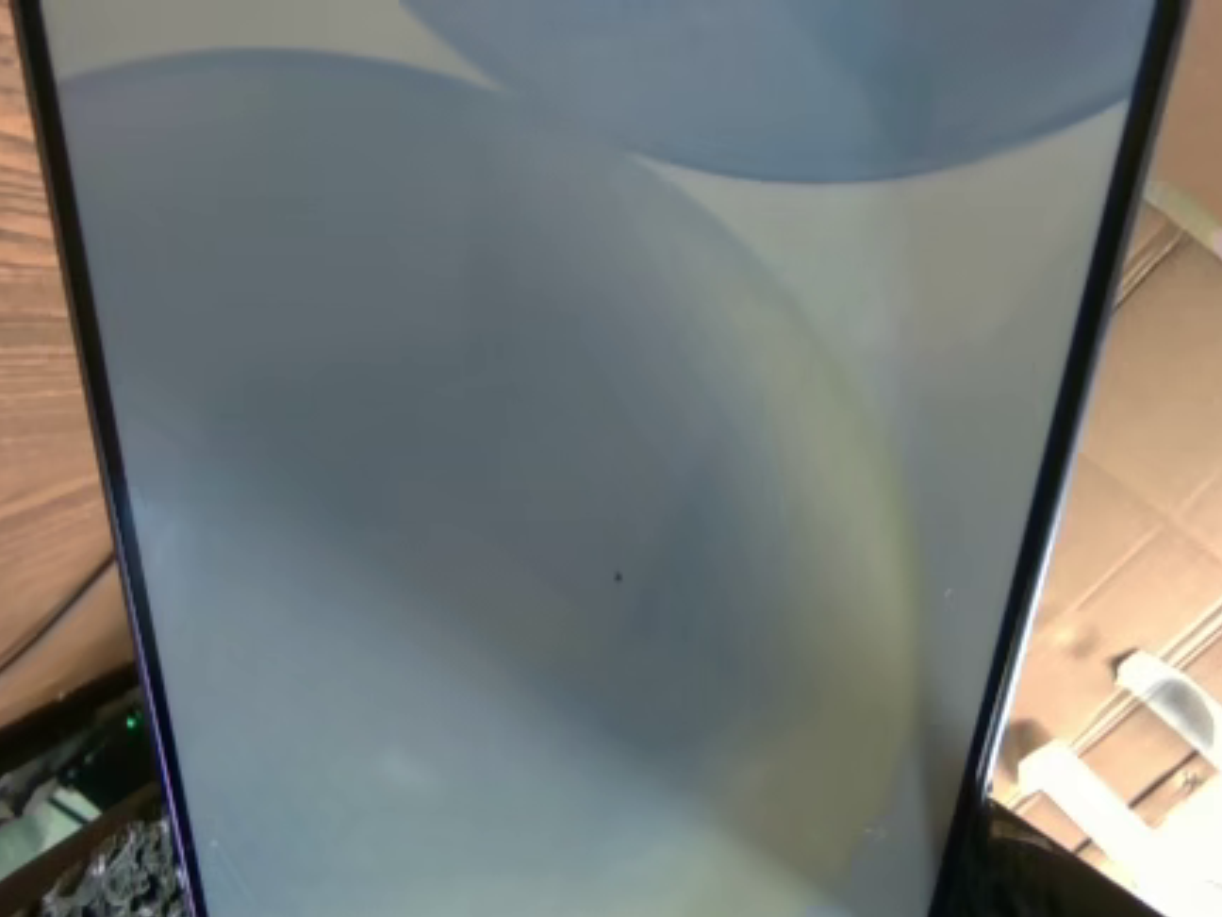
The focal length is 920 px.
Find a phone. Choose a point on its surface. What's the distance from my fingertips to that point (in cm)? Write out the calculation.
Where the fingertips would meet: pixel (573, 835), depth ≈ 9.5 cm
Phone: pixel (595, 292), depth ≈ 6.8 cm
Ahead = object depth - fingertip depth = 6.8 - 9.5 = -2.7 cm
Right of the fingertips ≈ 0.2 cm
Down from the fingertips ≈ -5.0 cm
Straight-line distance = √(ahead² + right² + down²) = √((-2.7)² + 0.2² + (-5.0)²) = 5.7 cm
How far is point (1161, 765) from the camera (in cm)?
99.6
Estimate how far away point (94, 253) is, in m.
0.068
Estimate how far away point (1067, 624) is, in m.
0.986
